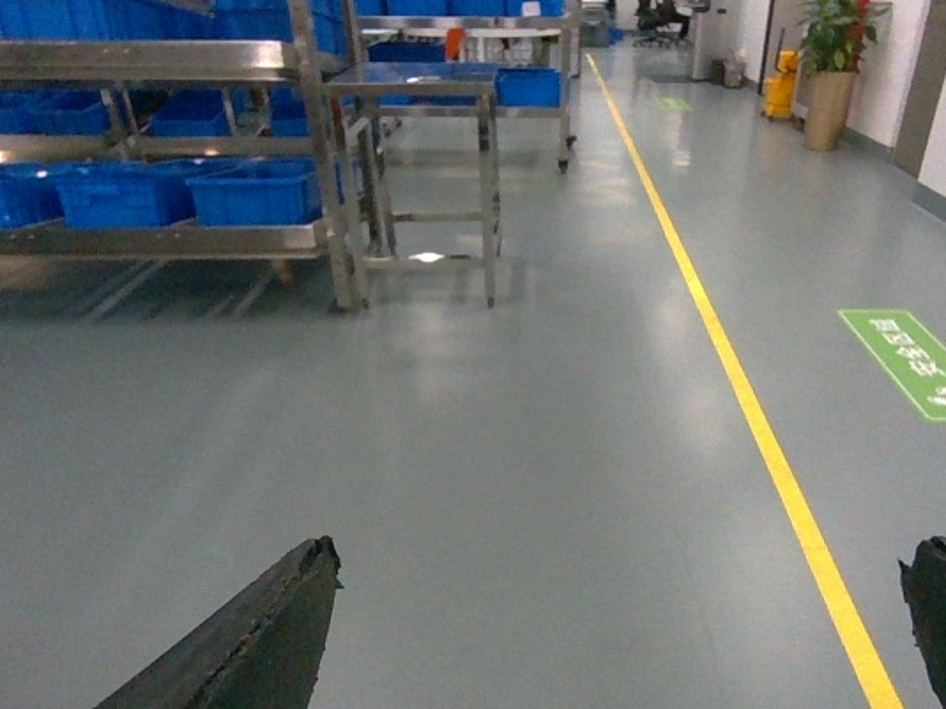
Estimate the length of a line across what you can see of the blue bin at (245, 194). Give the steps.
Actual size ≈ 39.1 cm
Edges: (195, 197), (319, 191)
Apparent size = √((319 − 195)² + (197 − 191)²) = 124 px
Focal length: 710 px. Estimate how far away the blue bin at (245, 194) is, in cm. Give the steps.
Depth = focal length × actual size ÷ apparent size = 710 × 39.1 ÷ 124 = 223.9 cm
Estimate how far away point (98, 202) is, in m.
2.34
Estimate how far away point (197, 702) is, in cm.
6.7
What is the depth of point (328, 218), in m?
2.44
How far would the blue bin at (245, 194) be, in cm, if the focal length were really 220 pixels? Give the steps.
Depth = focal length × actual size ÷ apparent size = 220 × 39.1 ÷ 124 = 69.4 cm
